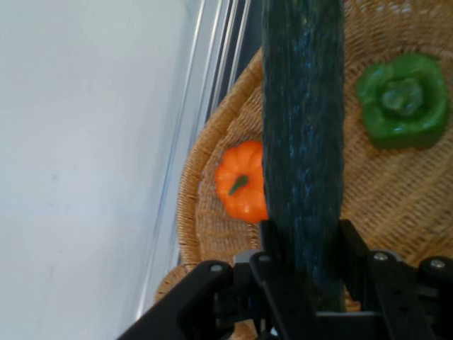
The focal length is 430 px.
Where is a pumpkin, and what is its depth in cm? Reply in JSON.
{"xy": [241, 190], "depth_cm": 42.6}
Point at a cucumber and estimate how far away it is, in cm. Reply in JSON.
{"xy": [302, 135], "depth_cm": 15.2}
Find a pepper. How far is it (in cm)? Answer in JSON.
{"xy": [402, 100], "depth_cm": 33.4}
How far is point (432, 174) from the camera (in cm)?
38.4
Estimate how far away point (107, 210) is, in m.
0.56
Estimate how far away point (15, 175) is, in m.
0.46
